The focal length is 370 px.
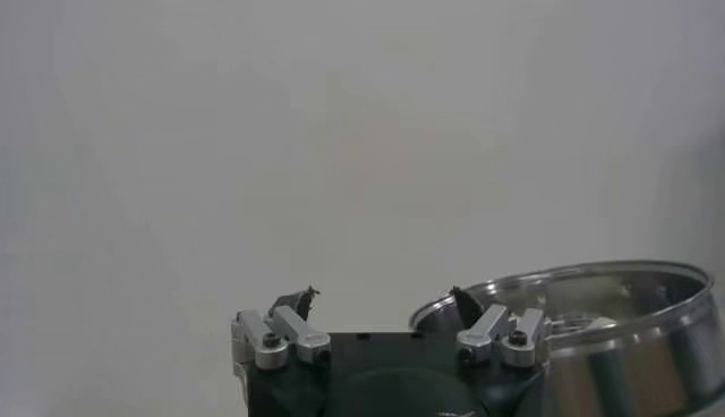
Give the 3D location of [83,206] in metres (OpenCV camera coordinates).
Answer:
(-0.483, -0.014, 0.640)

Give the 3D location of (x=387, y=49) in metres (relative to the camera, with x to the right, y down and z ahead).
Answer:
(0.051, -0.332, 0.749)

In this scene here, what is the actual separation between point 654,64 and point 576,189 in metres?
0.379

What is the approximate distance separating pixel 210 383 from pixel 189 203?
32.4cm

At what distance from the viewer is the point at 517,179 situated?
30.83 inches

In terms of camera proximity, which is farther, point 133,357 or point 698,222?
point 698,222

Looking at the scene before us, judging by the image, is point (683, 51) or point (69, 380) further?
point (683, 51)

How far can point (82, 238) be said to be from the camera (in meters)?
0.638

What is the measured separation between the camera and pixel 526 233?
0.777 meters

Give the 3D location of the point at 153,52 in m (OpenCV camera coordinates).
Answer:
(-0.376, -0.290, 0.665)

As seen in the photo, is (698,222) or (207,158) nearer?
(207,158)

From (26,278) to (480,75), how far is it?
0.922 metres

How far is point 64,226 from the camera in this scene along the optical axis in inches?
24.97

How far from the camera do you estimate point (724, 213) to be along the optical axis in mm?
870

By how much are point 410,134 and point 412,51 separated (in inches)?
6.76

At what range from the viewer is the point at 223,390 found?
26.20 inches

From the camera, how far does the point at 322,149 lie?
0.716 meters

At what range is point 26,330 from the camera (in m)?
0.621

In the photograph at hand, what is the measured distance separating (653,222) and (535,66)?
17.39 inches

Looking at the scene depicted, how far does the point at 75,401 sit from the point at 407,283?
2.008 feet

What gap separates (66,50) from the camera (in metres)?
0.643
